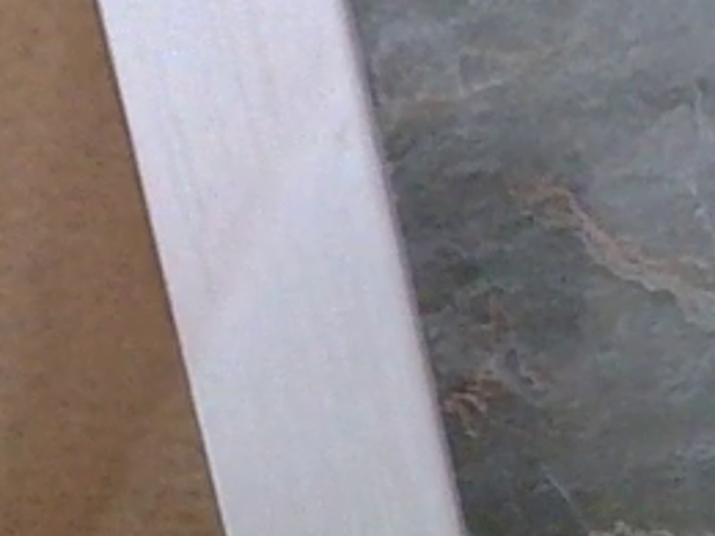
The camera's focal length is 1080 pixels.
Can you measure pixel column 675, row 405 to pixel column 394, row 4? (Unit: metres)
About 0.048 m

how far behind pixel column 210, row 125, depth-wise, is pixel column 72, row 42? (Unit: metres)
About 0.025 m

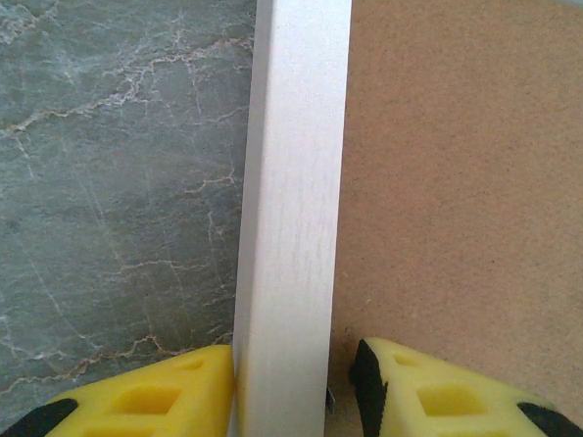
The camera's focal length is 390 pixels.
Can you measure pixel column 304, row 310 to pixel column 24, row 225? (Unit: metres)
About 0.069 m

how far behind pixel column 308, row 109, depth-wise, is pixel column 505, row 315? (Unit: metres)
About 0.032 m

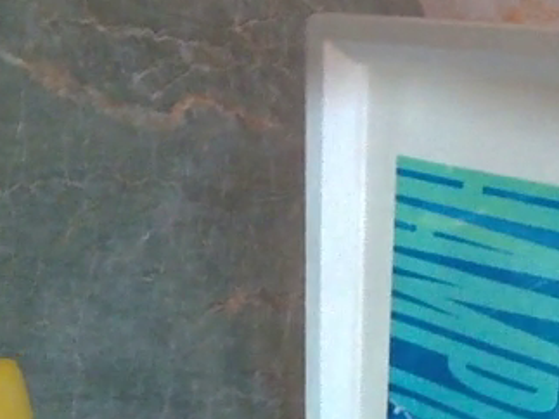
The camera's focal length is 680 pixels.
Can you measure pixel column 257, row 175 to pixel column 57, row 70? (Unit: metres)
About 0.148 m

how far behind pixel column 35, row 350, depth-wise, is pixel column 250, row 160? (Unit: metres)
About 0.114 m

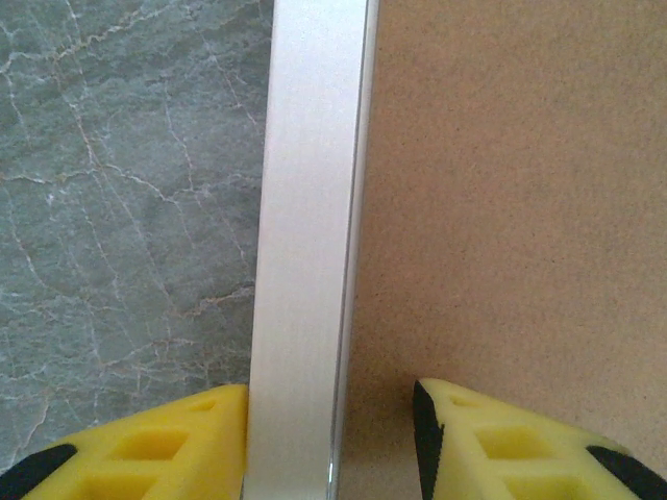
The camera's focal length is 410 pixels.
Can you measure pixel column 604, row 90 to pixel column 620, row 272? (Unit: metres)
About 0.051 m

